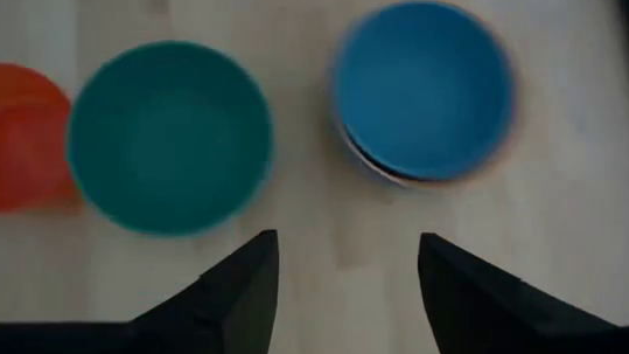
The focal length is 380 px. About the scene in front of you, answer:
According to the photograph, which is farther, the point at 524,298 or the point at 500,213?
the point at 500,213

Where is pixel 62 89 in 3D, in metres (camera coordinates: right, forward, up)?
(-0.229, 0.339, 0.080)

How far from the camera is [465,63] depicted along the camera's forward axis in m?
0.323

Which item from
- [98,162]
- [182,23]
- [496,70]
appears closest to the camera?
[98,162]

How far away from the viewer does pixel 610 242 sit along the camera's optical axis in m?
0.406

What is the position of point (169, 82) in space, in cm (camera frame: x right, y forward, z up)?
(-11.9, 31.1, 7.8)

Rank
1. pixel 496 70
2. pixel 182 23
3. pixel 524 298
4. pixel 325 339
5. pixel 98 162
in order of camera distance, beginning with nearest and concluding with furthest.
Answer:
1. pixel 524 298
2. pixel 98 162
3. pixel 496 70
4. pixel 325 339
5. pixel 182 23

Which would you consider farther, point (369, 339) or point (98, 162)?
point (369, 339)

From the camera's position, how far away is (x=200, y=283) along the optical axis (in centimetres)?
7.4

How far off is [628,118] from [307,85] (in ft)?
1.215

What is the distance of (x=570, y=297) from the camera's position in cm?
38.6

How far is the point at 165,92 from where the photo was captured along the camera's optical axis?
1.040 ft

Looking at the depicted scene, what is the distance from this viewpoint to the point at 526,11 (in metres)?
0.443

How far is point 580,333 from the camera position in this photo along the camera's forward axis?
0.055m

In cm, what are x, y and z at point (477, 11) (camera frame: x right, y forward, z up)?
(18.3, 43.1, 18.6)

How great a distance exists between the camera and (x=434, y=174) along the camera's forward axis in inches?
11.88

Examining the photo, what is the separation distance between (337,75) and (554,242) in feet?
0.945

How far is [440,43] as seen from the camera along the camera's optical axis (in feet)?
1.077

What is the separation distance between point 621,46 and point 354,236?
1.306 ft

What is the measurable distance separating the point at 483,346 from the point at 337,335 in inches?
11.50

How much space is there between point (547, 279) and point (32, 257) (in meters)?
0.482

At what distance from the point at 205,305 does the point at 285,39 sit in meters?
0.358

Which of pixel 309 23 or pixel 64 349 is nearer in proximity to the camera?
pixel 64 349
